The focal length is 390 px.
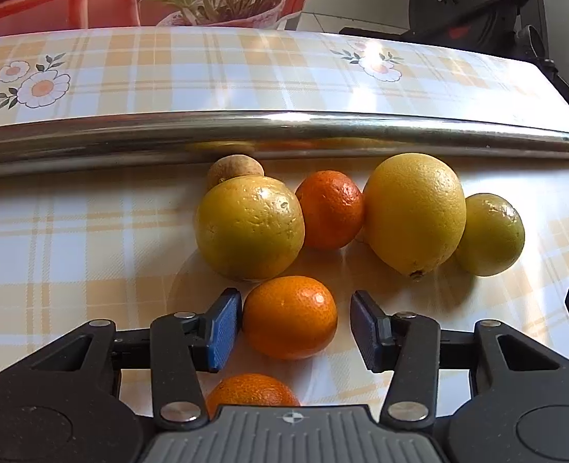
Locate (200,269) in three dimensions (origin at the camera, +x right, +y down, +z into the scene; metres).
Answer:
(-0.039, 0.018, 0.178)

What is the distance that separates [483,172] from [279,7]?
71.0 centimetres

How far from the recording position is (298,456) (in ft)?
0.172

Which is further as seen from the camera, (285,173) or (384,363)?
(285,173)

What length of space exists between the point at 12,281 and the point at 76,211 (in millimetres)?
49

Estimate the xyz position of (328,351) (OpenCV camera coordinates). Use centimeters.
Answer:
(2.0, 5.5, 17.3)

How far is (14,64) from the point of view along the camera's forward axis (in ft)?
0.706

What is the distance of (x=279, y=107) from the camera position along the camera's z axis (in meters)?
0.247

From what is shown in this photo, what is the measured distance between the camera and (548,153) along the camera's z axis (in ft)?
0.937

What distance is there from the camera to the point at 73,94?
212 millimetres

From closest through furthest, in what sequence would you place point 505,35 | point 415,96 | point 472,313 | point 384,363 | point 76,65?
point 384,363 → point 472,313 → point 76,65 → point 415,96 → point 505,35

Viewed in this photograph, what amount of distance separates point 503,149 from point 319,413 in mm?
275

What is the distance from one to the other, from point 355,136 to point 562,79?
0.854 m

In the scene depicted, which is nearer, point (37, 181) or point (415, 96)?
point (37, 181)

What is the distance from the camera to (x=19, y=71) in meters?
0.213

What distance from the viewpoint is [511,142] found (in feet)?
0.855

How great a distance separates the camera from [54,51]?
9.08 inches
